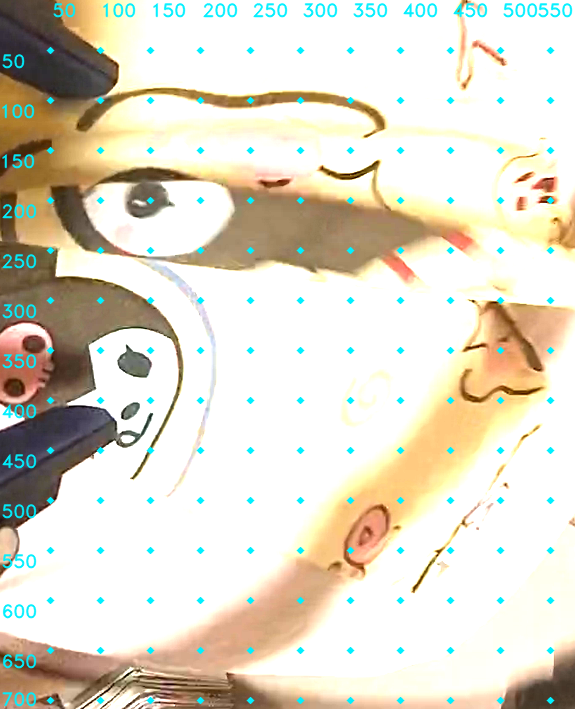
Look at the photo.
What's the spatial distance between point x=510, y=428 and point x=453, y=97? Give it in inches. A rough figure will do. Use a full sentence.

Point x=453, y=97 lies at a distance from point x=510, y=428 of about 8 inches.

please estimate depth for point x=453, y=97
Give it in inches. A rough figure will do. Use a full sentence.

The estimated depth of point x=453, y=97 from the camera is 7 inches.

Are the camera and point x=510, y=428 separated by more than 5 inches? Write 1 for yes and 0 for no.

1

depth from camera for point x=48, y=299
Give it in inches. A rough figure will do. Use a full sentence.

Relative to the camera, point x=48, y=299 sits at a depth of 5 inches.

